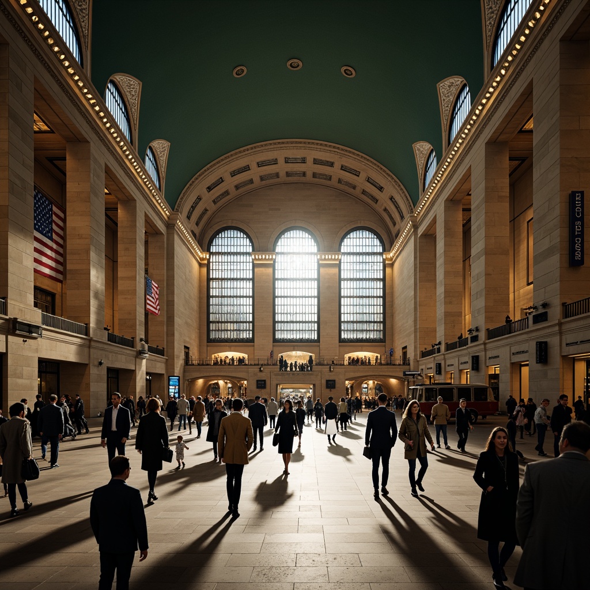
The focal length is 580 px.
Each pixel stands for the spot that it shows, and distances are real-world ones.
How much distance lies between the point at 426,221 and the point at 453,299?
752 cm

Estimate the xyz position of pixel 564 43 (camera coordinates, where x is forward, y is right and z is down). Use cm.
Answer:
(1855, 857, -798)

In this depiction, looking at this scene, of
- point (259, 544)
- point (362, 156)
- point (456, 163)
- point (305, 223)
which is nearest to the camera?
point (259, 544)

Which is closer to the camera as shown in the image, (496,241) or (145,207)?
(496,241)

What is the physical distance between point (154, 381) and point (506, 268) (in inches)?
1001

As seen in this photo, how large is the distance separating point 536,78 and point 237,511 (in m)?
19.0

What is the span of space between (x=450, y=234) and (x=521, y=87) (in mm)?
12627

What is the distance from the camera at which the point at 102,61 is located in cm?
2558

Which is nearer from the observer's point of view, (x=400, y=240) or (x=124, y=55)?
(x=124, y=55)

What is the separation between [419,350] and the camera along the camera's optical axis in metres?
41.6

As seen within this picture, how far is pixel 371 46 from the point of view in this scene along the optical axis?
1198 inches

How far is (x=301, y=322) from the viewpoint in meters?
54.2

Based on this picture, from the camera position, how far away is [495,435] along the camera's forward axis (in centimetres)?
513

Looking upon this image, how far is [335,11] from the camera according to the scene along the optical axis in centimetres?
2834

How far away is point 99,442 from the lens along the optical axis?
17.7 meters

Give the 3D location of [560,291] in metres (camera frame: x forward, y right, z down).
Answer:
(18.52, 8.42, -0.12)

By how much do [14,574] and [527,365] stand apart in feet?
75.3

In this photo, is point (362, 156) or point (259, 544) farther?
point (362, 156)

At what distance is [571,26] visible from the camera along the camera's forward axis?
1770cm

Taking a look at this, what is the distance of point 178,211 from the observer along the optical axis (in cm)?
4234

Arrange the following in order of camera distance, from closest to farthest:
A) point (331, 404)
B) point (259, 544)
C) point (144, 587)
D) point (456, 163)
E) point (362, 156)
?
1. point (144, 587)
2. point (259, 544)
3. point (331, 404)
4. point (456, 163)
5. point (362, 156)

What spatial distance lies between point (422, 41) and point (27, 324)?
72.0 feet

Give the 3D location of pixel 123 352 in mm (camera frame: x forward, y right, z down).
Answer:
(30547, -8988, 3026)
